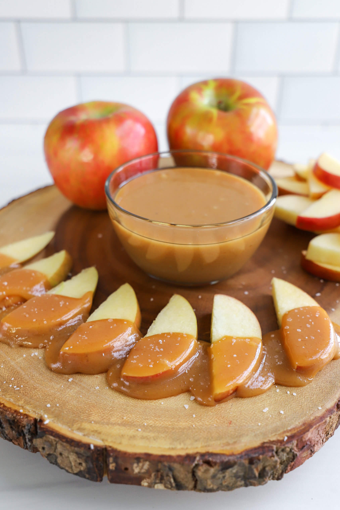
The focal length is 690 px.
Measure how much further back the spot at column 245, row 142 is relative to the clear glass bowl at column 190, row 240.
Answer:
~11.2 cm
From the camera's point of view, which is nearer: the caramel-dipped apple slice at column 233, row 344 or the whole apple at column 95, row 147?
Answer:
the caramel-dipped apple slice
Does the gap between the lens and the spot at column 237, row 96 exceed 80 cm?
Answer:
no
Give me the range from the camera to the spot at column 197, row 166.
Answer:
~53.4 cm
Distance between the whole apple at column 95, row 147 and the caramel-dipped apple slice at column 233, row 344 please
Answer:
~20.2 cm
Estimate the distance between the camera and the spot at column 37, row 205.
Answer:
~55.5 cm
